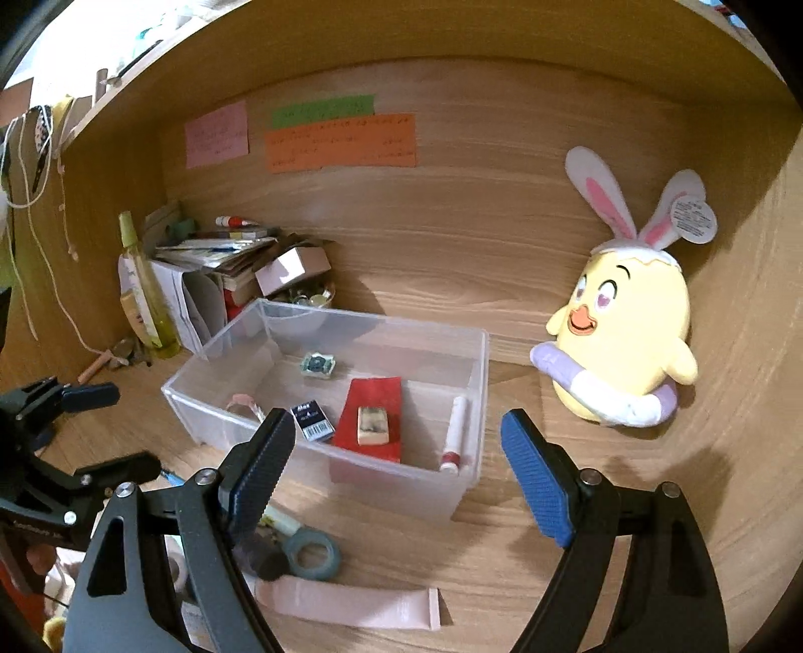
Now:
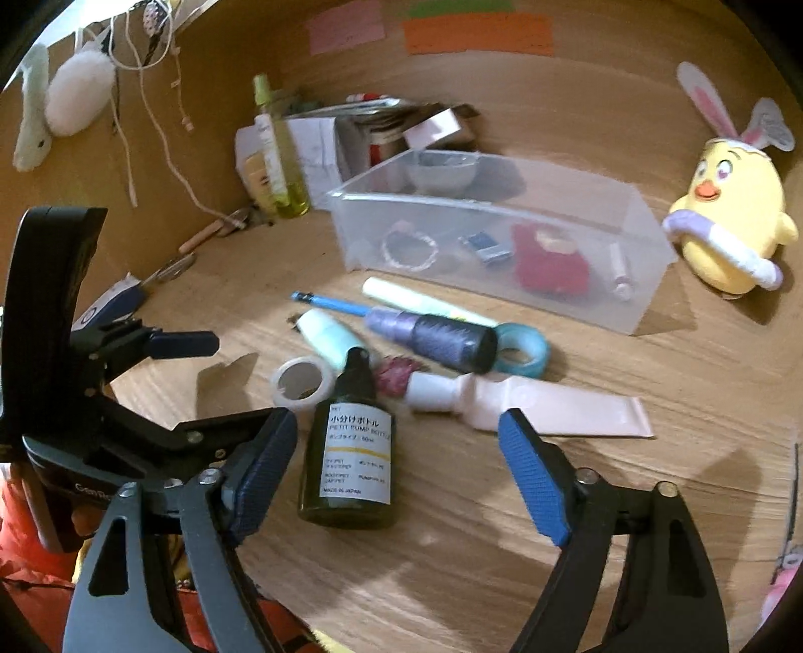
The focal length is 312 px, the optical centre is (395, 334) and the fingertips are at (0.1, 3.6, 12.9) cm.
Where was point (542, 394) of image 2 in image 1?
[327, 596]
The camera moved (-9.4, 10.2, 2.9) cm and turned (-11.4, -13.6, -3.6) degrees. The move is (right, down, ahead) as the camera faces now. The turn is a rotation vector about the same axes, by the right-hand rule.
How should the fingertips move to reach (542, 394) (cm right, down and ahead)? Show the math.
Match in image 1: (327, 596)
Lens distortion: too large to triangulate
Depth ≈ 15.2 cm
Right of the camera ≈ 7.9 cm
Down from the camera ≈ 3.2 cm
Offset = (right, down, depth) - fingertips = (7.9, 3.2, 15.2) - (0.1, 3.6, 12.9) = (7.8, -0.4, 2.3) cm
Is that point where the fingertips would close? no
